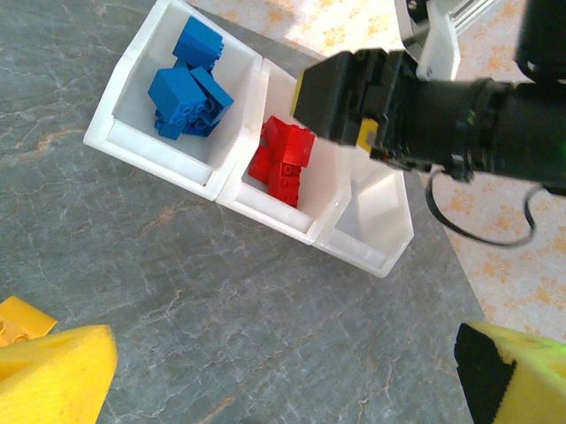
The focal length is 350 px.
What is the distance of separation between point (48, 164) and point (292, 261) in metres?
0.251

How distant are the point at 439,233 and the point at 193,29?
547 mm

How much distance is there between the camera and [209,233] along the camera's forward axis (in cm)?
34.3

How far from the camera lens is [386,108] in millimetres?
214

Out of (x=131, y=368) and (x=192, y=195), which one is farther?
(x=192, y=195)

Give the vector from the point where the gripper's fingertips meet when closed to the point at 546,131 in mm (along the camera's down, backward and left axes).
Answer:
(-77, -85, -137)

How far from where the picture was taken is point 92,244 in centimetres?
27.3

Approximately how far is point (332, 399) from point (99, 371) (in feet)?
1.011

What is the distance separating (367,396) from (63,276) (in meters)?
0.319

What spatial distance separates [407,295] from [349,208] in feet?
0.495

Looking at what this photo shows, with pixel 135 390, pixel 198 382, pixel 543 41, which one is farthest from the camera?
pixel 198 382

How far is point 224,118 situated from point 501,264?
0.580 meters

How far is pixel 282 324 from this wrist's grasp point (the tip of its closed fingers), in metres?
0.265

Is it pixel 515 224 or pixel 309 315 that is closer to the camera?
pixel 309 315

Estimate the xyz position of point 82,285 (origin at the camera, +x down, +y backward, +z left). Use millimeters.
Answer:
(54, -256, 145)

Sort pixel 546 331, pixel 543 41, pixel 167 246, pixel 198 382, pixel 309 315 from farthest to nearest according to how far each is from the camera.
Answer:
pixel 546 331
pixel 309 315
pixel 167 246
pixel 198 382
pixel 543 41

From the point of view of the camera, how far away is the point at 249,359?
12.20 inches

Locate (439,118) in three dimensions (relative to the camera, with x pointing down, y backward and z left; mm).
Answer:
(-58, -213, -99)

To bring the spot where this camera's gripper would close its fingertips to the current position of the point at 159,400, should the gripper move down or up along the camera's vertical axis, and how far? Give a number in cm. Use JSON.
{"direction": "down", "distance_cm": 10.3}

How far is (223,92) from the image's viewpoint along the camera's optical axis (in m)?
0.347

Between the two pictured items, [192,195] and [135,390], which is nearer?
[135,390]

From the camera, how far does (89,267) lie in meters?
0.265

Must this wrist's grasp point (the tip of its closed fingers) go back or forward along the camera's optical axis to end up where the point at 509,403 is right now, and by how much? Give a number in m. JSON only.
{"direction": "back", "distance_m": 0.024}

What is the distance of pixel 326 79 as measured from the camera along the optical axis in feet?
0.778

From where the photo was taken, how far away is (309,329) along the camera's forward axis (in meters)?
0.366

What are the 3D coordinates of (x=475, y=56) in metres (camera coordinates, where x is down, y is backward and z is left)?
(-0.314, -0.689, -0.394)

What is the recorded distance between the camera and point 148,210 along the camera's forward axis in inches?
12.40
